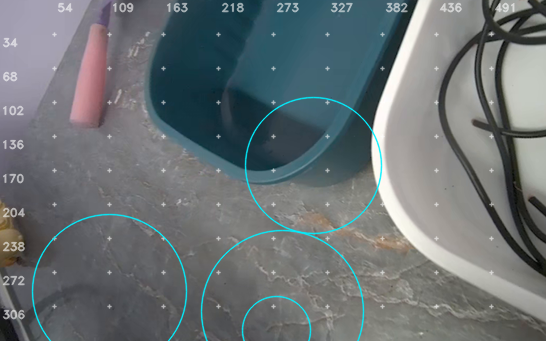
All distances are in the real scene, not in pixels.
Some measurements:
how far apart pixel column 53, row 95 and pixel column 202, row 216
About 0.328 metres.
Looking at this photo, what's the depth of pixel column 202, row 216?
About 0.283 metres.
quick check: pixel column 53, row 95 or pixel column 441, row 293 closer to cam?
Pixel column 441, row 293.
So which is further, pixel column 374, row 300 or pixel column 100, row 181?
Pixel column 100, row 181.
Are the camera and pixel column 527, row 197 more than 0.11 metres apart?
Yep.
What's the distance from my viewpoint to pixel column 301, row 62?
About 0.254 metres.
